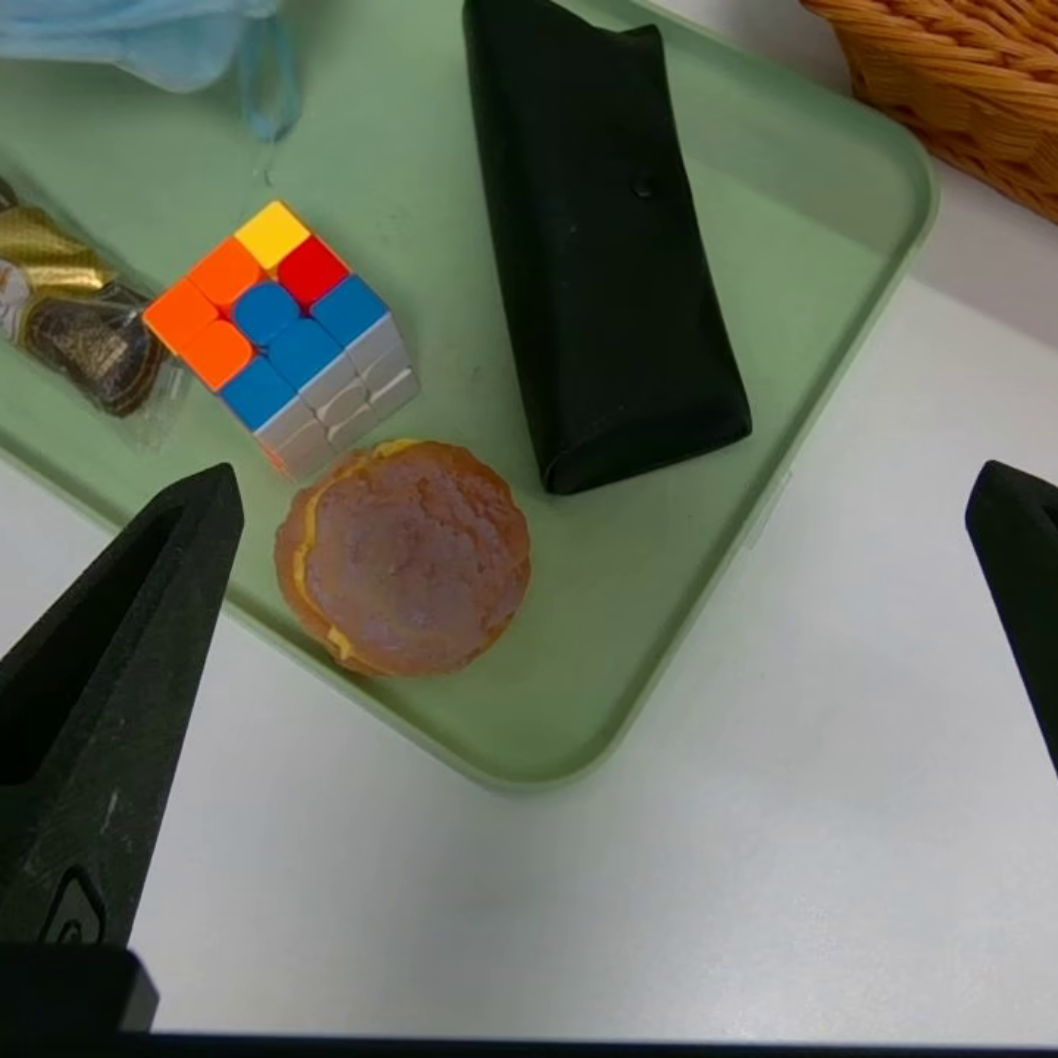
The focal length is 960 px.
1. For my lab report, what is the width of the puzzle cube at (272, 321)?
74 mm.
